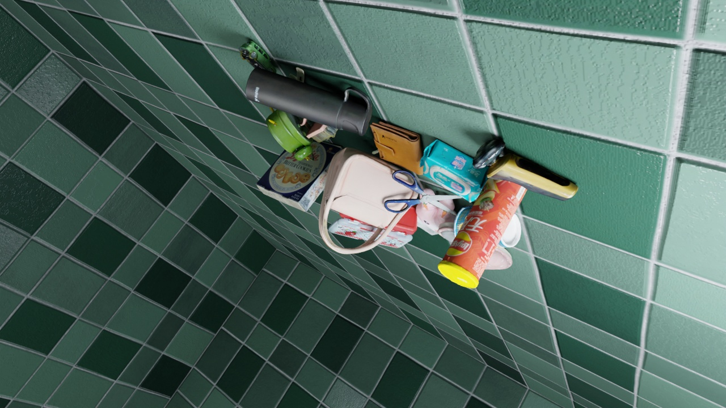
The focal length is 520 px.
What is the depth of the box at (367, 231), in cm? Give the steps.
Edge pixels: (328, 231), (416, 222)
Real size across the view ≈ 21.5 cm
Apparent size = sqrt((416 - 328)^2 + (231 - 222)^2) = 88 px
Distance = focal length * real size / apparent size = 520 * 21.5 / 88 = 127.0 cm
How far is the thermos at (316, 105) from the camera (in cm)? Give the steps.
Edge pixels: (247, 80), (371, 116)
Real size across the view ≈ 25.2 cm
Apparent size = sqrt((371 - 247)^2 + (116 - 80)^2) = 129 px
Distance = focal length * real size / apparent size = 520 * 25.2 / 129 = 101.6 cm
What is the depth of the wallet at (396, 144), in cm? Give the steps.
Edge pixels: (370, 127), (422, 150)
Real size across the view ≈ 11.8 cm
Apparent size = sqrt((422 - 370)^2 + (150 - 127)^2) = 57 px
Distance = focal length * real size / apparent size = 520 * 11.8 / 57 = 107.6 cm
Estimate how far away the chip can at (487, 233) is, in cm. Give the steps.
Edge pixels: (508, 181), (453, 282)
Real size across the view ≈ 19.4 cm
Apparent size = sqrt((508 - 453)^2 + (282 - 181)^2) = 115 px
Distance = focal length * real size / apparent size = 520 * 19.4 / 115 = 87.7 cm
